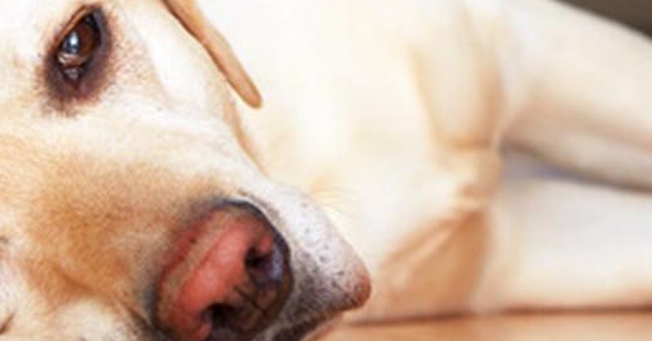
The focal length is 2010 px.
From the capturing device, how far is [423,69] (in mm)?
1976

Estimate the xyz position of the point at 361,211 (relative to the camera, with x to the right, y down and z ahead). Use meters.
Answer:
(0.03, 0.04, 1.91)

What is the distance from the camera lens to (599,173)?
228 cm

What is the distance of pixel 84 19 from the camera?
169 centimetres

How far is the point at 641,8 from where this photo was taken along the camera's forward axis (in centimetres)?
807

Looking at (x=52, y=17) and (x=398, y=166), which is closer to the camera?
(x=52, y=17)

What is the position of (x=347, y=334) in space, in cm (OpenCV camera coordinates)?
(2, 15, 186)

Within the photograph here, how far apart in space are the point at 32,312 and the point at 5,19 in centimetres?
24

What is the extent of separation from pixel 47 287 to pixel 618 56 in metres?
0.83

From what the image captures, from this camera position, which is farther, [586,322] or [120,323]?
[586,322]

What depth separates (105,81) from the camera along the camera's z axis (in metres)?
1.64

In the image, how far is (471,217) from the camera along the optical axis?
2.02 m

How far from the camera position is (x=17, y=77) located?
1591 millimetres

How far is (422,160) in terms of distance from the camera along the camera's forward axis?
1.97 m

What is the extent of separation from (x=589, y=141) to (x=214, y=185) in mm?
802

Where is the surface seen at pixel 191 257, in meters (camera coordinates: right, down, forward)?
(-0.10, 0.06, 1.46)

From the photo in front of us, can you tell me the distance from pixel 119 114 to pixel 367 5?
42 cm

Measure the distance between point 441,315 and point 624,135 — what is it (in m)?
0.31

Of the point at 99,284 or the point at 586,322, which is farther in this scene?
the point at 586,322

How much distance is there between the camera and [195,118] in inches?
65.6

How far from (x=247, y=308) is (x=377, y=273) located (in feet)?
1.47
